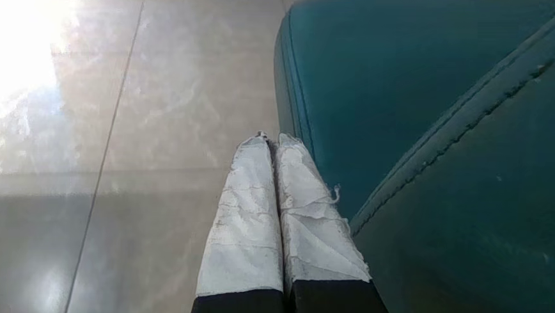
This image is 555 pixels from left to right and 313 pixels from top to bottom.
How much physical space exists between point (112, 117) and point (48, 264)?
527 mm

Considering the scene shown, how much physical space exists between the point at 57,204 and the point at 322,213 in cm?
103.8

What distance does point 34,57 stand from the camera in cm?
145.3

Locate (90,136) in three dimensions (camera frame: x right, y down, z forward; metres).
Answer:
(-0.544, -0.059, 1.163)

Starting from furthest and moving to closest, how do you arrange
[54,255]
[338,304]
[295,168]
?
[54,255], [295,168], [338,304]

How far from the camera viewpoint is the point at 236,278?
0.078 meters

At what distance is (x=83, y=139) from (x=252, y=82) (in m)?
0.587

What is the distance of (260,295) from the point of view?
0.075 meters

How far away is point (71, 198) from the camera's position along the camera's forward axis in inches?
38.85

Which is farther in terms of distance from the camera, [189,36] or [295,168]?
[189,36]

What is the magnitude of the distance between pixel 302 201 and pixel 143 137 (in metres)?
1.155

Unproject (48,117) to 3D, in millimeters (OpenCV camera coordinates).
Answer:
(-698, -121, 1209)

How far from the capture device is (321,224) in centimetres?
9.2

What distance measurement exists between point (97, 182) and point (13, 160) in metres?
0.260

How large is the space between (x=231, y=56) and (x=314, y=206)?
1.519 metres

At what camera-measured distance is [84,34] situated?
160.4cm

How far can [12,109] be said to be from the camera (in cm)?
121.8

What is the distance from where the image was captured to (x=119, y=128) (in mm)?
1200

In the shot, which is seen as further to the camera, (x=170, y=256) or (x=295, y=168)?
(x=170, y=256)

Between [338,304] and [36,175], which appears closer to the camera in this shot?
[338,304]

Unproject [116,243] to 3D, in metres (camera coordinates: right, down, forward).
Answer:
(-0.366, 0.197, 0.906)

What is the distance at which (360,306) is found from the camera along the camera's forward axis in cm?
7.4

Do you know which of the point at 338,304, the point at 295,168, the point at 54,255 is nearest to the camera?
the point at 338,304
